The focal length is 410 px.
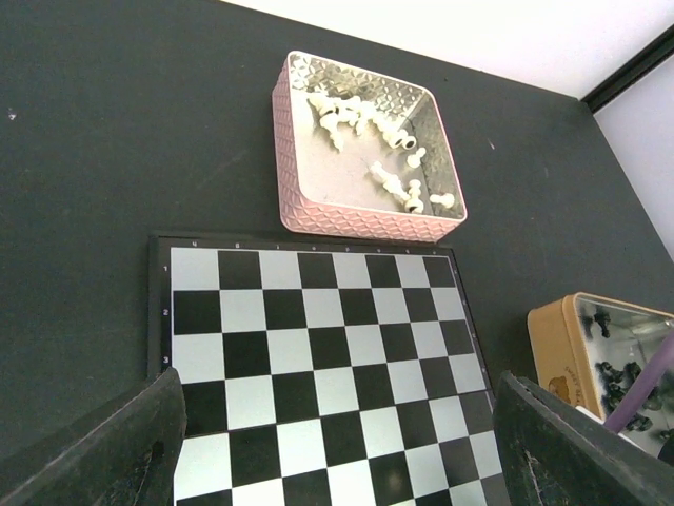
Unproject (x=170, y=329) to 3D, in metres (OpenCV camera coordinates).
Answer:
(-0.111, 0.049, 0.271)

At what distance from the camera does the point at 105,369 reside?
0.851 ft

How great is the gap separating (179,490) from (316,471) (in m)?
0.085

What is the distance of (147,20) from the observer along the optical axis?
1.320 feet

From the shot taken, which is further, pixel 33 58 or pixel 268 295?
pixel 33 58

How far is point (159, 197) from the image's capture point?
12.78 inches

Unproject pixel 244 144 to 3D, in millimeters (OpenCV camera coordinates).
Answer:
(-87, -102, 383)

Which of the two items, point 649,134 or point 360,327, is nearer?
point 360,327

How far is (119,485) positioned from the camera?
0.073 meters

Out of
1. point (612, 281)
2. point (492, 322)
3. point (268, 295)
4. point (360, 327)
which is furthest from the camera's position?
point (612, 281)

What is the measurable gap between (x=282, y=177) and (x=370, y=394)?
0.195m

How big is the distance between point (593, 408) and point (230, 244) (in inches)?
13.12

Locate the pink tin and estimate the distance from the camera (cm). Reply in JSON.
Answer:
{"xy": [315, 212], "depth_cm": 33.8}

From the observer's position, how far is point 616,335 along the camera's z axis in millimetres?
488

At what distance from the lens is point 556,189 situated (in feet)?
1.895

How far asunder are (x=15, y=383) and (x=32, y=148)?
0.169 m

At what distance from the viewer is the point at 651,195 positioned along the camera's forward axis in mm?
704

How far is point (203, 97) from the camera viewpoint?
38.7 cm
